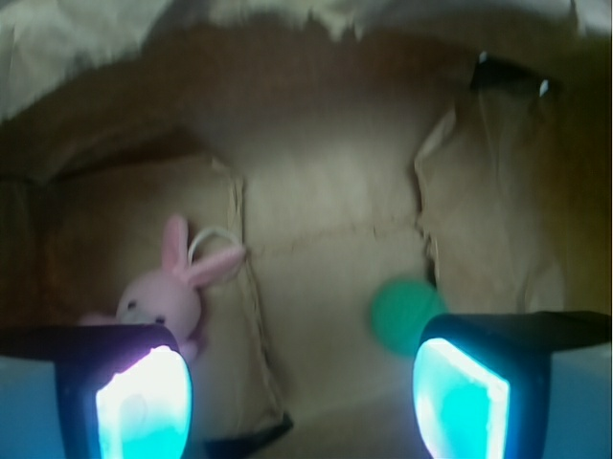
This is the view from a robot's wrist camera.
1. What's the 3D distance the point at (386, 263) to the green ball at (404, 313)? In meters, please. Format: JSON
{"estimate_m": 0.036}
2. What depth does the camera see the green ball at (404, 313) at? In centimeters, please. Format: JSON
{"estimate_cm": 14.9}
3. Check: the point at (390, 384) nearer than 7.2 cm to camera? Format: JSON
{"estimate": false}
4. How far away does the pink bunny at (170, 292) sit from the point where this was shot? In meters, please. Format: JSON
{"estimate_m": 0.147}
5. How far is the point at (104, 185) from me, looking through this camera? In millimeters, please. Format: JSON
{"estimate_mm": 162}
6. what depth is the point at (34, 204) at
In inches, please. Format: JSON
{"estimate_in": 6.2}
